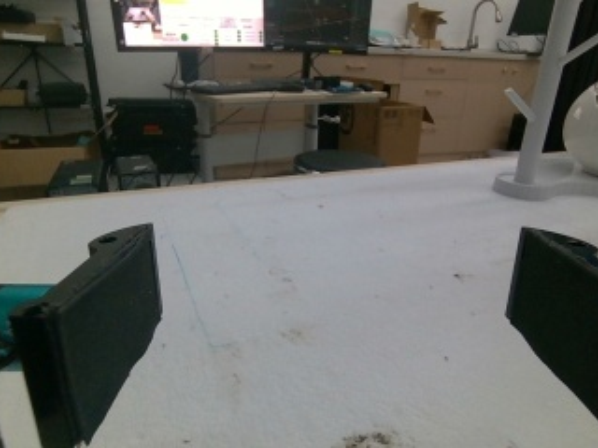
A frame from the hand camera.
Input: Depth reading at the spot at 245,146?
A. 445 cm
B. 922 cm
C. 1910 cm
D. 215 cm
Output: D.
Input: Is the spot at 481,363 nearer to the point the photo was taken from than the spot at 427,252?
A. No
B. Yes
Output: B.
Input: Which is closer: the spot at 505,124, the spot at 514,396?
A. the spot at 514,396
B. the spot at 505,124
Output: A.
Input: what depth is the spot at 331,68 at
A. 520 cm
B. 237 cm
Output: B.
Input: What's the z-distance of the spot at 165,394 from the camera?
A. 18 cm
B. 11 cm
C. 7 cm
Output: A.
Input: Let me check the distance from the spot at 331,68 to the spot at 505,124.
A. 151 cm
B. 297 cm
C. 585 cm
Output: A.
